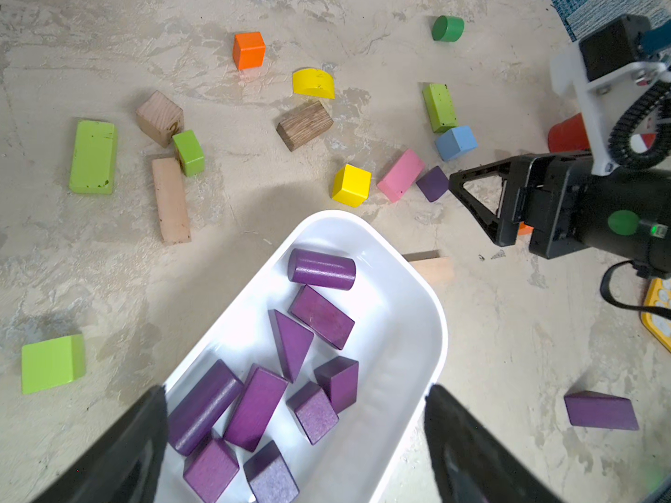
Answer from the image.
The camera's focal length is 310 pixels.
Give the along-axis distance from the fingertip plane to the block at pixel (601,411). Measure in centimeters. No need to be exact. It's 15 cm.
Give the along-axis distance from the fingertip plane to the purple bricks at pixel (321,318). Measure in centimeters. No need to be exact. It's 16 cm.
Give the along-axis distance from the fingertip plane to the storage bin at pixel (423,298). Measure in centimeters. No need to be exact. It's 15 cm.
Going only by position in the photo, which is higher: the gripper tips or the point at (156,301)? The point at (156,301) is higher in the photo.
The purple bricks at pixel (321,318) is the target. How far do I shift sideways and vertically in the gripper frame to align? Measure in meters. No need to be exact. It's 0.02 m right and 0.12 m down in the gripper's frame.
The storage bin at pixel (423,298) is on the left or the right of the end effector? Pretty sure it's right.
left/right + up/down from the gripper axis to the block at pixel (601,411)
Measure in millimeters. To center the block at pixel (601,411) on the tool axis, the gripper moves 324 mm right and 231 mm down.
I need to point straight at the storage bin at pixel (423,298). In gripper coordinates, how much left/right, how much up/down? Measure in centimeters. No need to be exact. To center the storage bin at pixel (423,298) on the tool axis, the gripper moves 11 cm right and 9 cm down.
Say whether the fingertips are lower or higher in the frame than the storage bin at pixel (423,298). In the frame, the fingertips appear lower than the storage bin at pixel (423,298).
